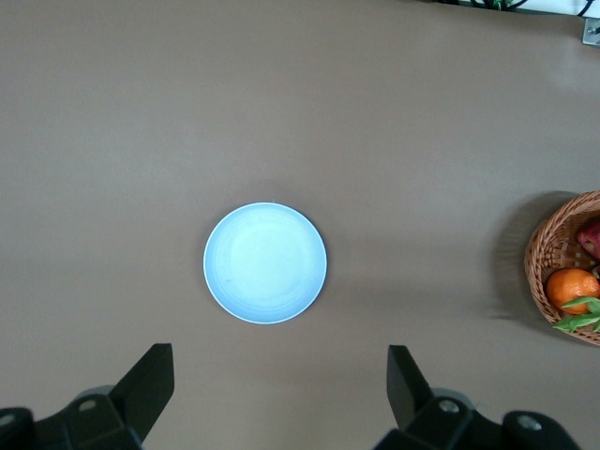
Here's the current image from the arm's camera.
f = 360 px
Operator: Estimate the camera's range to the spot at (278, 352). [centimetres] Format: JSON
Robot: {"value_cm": 62.8}
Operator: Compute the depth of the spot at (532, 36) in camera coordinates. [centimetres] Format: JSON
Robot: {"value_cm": 60.6}
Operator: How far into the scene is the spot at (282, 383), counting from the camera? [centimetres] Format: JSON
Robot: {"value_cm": 63.1}
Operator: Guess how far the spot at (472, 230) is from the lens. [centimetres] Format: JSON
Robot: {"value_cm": 62.7}
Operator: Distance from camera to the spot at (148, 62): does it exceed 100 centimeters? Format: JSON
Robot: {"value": false}
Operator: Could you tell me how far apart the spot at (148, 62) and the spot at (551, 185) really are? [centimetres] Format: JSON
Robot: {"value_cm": 71.1}
